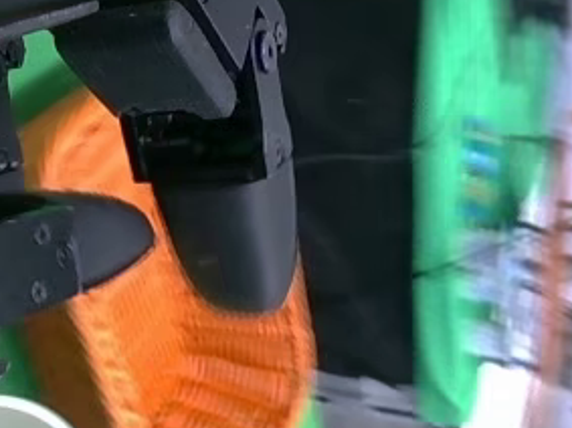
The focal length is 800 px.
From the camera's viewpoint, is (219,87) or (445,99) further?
(445,99)

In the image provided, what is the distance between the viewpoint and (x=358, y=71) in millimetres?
929

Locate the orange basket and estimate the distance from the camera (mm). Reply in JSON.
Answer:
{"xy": [205, 418], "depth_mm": 534}

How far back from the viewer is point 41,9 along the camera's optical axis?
78 mm

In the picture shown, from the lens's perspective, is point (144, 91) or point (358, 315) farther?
point (358, 315)

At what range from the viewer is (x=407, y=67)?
2.999ft

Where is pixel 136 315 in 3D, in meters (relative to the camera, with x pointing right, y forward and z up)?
(-0.096, 0.499, -0.065)

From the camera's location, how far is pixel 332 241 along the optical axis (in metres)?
1.06

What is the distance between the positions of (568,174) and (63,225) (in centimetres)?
128.2

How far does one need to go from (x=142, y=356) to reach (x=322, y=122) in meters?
0.52

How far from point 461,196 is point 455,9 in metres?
0.23

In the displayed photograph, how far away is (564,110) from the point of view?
158.4 centimetres

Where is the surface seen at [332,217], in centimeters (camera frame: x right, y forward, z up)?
(5.6, 104.1, -0.4)

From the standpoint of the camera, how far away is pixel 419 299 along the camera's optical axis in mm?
1066

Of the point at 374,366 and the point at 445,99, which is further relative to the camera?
the point at 374,366

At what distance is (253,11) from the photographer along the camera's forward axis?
13.5 centimetres

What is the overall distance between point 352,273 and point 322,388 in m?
0.22

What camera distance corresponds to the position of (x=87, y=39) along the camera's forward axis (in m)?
0.12
